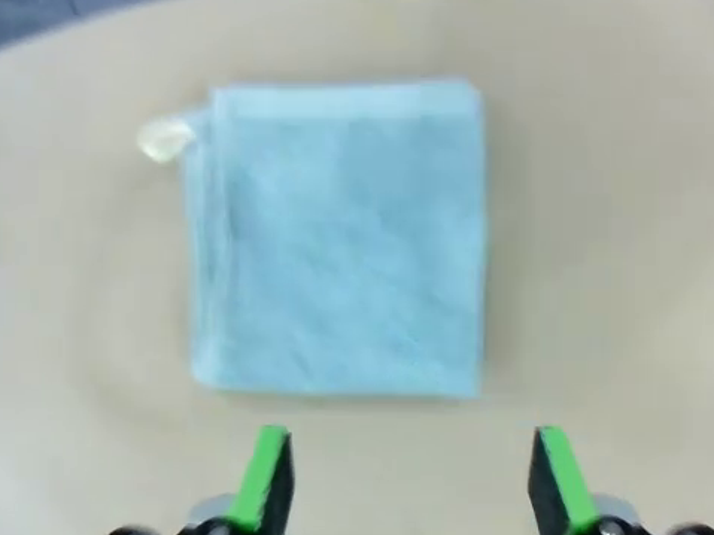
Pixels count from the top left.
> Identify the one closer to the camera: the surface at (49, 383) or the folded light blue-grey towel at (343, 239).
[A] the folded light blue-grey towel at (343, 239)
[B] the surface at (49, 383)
A
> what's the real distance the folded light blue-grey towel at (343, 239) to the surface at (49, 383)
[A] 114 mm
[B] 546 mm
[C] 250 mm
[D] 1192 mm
C
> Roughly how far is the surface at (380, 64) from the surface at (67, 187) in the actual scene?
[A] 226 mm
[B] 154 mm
A
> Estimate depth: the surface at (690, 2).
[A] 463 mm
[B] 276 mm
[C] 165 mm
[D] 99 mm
B
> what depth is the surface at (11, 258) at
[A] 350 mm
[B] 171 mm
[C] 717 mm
A
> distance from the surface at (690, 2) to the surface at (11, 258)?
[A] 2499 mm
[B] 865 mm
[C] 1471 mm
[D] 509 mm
D
